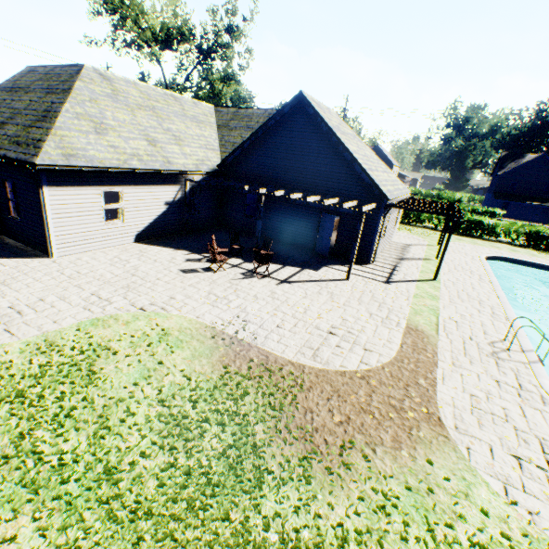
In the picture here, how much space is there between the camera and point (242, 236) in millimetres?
18128

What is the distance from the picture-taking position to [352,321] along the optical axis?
963 centimetres

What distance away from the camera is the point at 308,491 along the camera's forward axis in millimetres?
4442

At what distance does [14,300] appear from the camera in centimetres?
831

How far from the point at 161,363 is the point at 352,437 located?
4.25 meters

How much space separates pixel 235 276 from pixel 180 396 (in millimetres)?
6516

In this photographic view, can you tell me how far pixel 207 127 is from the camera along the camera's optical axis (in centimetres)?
2036

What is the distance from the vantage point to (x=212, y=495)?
4187 mm

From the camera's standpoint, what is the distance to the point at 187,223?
16.9 m

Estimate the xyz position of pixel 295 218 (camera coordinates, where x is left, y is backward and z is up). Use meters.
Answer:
(-1.19, -17.01, 3.22)

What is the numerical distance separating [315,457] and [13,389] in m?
5.66

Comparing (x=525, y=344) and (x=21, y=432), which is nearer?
(x=21, y=432)

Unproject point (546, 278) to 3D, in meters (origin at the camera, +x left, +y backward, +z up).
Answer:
(-19.16, -21.01, -0.29)

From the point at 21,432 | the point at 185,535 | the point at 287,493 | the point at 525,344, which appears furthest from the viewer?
the point at 525,344

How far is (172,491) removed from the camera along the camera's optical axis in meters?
4.16

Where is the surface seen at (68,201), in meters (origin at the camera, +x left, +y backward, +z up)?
(7.87, -11.27, 2.78)

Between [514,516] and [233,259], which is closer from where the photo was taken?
[514,516]

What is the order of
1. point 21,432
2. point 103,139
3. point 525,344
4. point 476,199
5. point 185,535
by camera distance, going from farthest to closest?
point 476,199
point 103,139
point 525,344
point 21,432
point 185,535

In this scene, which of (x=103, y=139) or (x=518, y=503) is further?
(x=103, y=139)

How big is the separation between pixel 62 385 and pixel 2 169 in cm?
1075

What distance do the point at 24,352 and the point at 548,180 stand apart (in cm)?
7236

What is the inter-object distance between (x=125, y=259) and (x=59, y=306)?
4226mm

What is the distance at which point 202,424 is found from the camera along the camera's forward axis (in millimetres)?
5313
